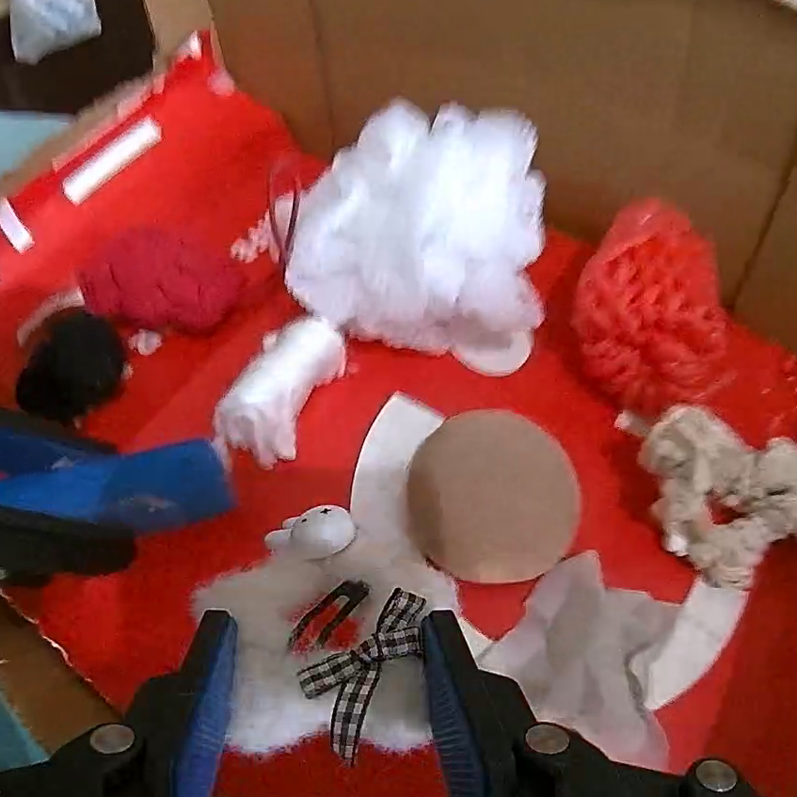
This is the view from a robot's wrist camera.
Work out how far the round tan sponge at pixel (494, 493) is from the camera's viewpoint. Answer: About 167 mm
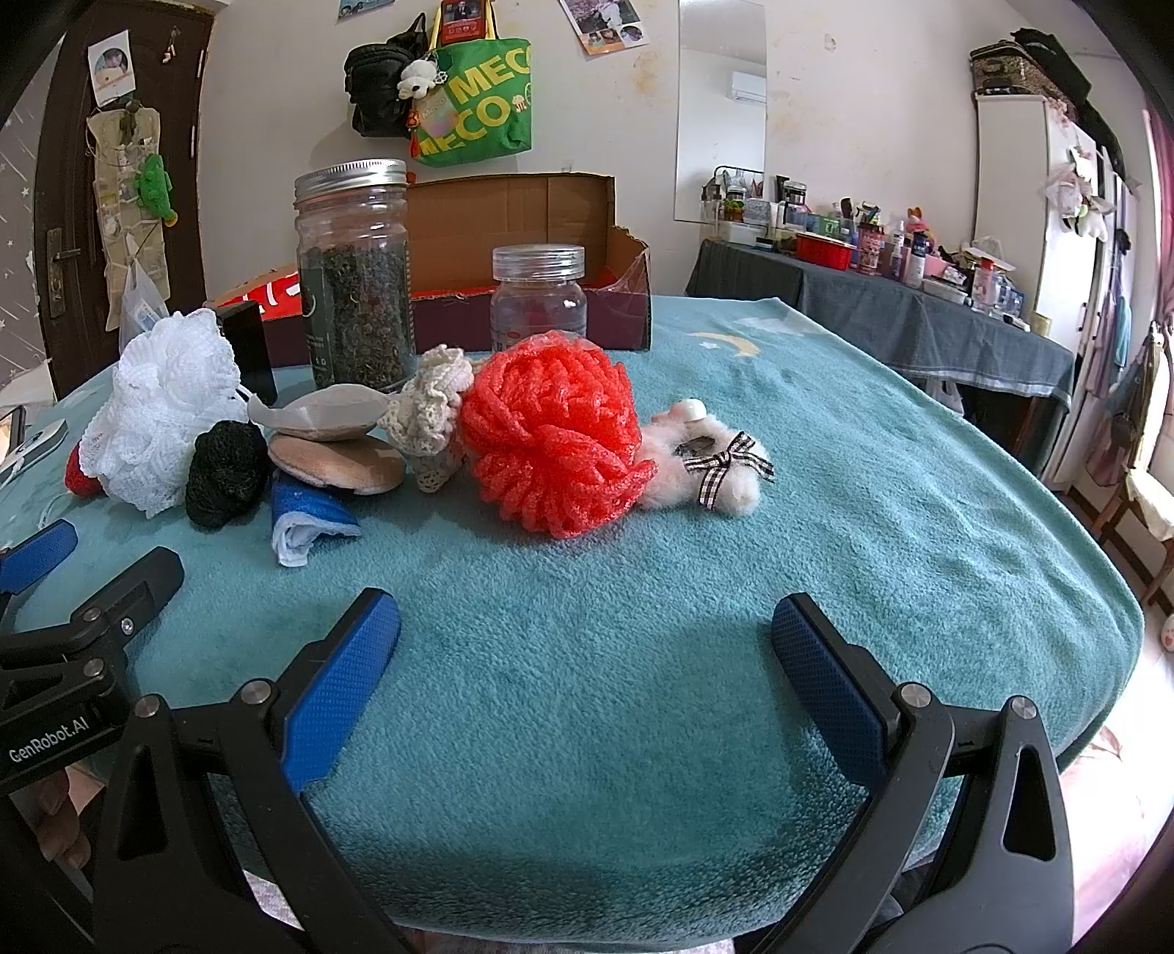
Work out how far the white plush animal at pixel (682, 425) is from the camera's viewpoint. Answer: About 178 mm
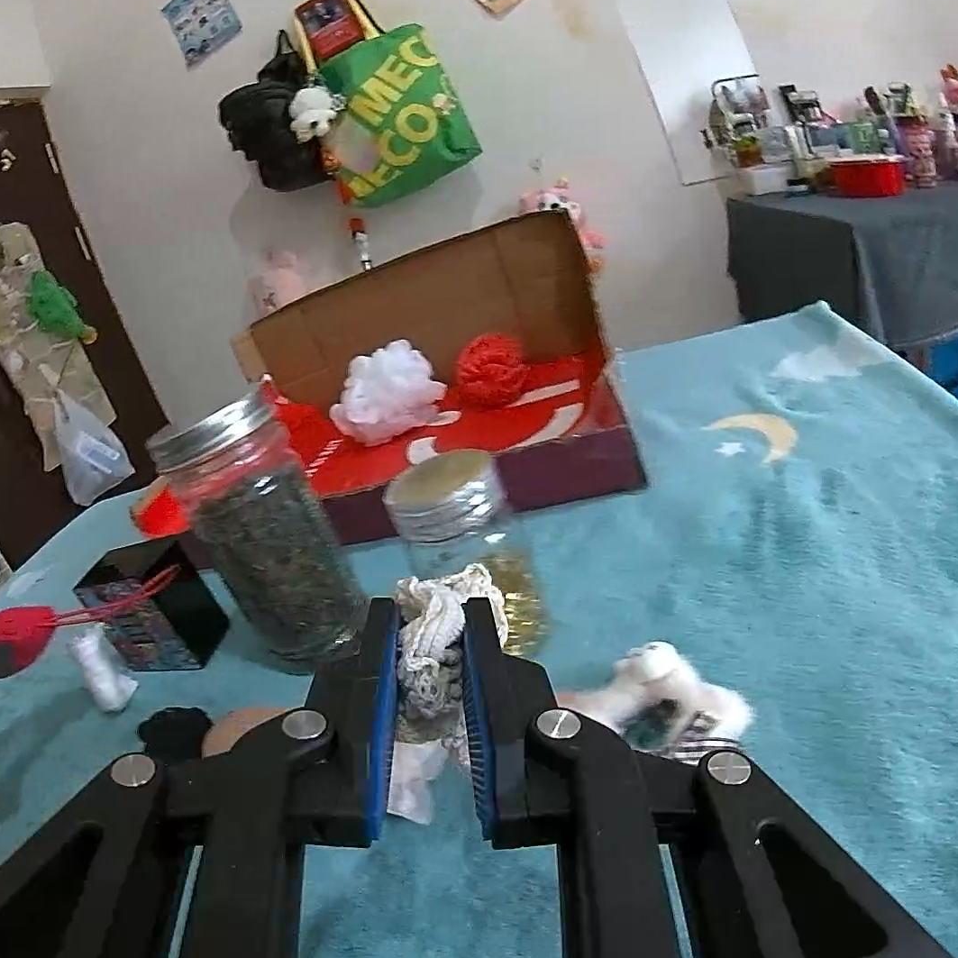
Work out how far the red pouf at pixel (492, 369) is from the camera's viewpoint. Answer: About 451 mm
